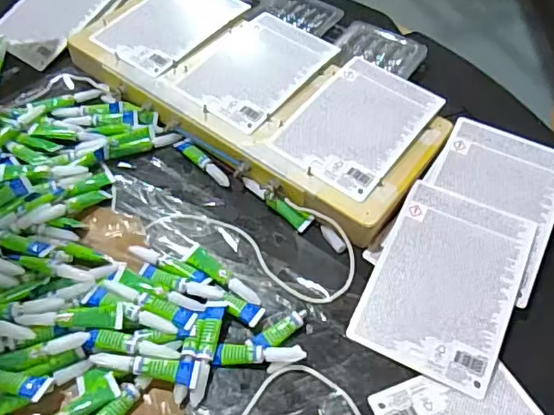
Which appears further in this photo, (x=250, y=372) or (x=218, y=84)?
(x=218, y=84)

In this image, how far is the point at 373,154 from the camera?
1.752 ft

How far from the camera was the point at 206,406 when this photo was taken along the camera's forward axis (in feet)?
1.426

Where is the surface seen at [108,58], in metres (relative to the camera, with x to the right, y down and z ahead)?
(-0.194, -0.172, 0.619)

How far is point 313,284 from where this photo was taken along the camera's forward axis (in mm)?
495

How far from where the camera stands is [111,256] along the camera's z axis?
49.4 centimetres

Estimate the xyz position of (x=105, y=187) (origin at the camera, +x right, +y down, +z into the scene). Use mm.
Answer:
(-172, -21, 550)

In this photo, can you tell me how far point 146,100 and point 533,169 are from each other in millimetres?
404

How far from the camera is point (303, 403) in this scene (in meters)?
0.440

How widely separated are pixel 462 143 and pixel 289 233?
19.8 centimetres

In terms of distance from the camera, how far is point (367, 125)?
0.553 meters

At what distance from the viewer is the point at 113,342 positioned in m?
0.439

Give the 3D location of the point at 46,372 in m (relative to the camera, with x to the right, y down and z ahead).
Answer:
(-0.175, 0.124, 0.427)

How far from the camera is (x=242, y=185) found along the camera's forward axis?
55.6 cm

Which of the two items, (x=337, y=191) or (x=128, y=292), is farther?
(x=337, y=191)

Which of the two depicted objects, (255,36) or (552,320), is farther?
(255,36)

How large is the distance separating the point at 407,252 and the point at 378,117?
0.479ft

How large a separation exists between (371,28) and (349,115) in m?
0.187

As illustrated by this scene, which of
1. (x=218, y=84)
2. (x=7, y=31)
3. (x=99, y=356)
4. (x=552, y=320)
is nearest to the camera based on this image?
(x=99, y=356)

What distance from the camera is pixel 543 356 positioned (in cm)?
45.9

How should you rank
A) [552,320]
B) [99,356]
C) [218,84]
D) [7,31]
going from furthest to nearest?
[7,31] → [218,84] → [552,320] → [99,356]

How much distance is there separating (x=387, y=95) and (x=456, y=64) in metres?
0.172

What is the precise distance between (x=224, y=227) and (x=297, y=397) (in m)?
0.169
